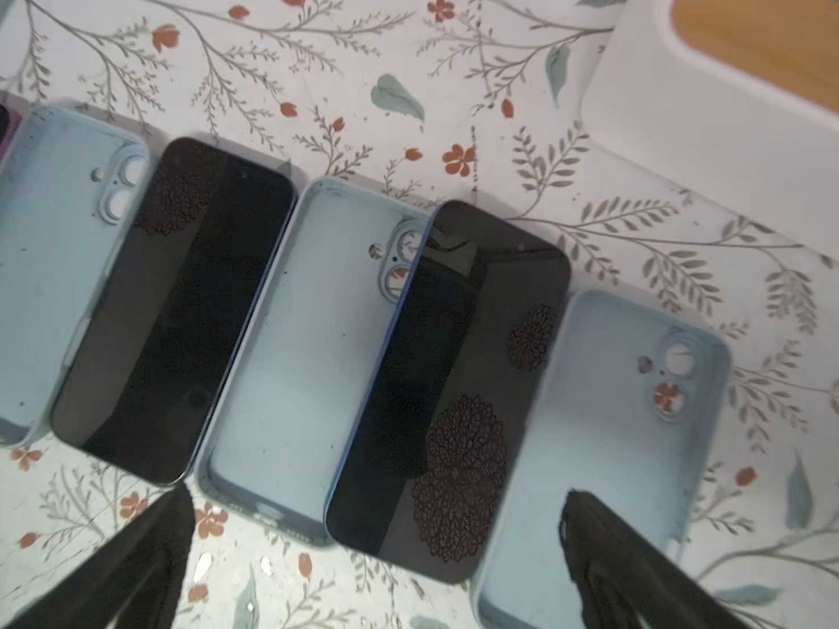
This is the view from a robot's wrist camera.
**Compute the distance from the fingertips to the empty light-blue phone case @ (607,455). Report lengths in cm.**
Around 13.5 cm, I'd say.

